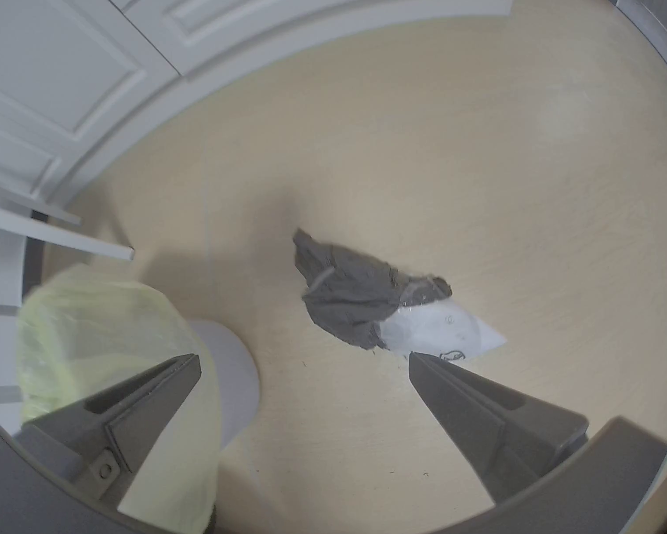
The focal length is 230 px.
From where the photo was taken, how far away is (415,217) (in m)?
0.294

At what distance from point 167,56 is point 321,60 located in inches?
12.18

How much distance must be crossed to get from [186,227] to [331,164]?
0.913ft

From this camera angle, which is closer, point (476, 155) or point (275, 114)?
point (476, 155)

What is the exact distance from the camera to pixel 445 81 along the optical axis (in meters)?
0.302

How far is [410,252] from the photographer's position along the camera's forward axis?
29.1 centimetres

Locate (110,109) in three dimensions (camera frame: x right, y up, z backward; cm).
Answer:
(-49.7, 35.1, -28.5)

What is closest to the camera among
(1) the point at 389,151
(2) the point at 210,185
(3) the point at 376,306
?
(3) the point at 376,306

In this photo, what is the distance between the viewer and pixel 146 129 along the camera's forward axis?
1.308ft

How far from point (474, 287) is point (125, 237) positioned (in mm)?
665

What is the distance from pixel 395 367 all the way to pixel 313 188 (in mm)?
267

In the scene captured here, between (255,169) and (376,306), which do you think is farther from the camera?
(255,169)

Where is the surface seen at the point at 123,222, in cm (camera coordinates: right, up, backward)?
(-48.8, 9.5, -38.9)

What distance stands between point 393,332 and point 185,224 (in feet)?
1.237

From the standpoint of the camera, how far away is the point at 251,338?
31.3 centimetres

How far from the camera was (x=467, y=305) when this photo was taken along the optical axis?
0.273 metres

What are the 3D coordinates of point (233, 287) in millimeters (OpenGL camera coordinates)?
(-152, -34, -326)

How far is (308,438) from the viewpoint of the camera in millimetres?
281

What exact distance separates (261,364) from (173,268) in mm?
232

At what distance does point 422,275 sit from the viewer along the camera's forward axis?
0.285 meters

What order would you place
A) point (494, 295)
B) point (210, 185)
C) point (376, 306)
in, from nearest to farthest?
point (376, 306)
point (494, 295)
point (210, 185)

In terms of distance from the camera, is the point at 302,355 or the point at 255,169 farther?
the point at 255,169

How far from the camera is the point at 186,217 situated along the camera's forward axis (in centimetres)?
35.5
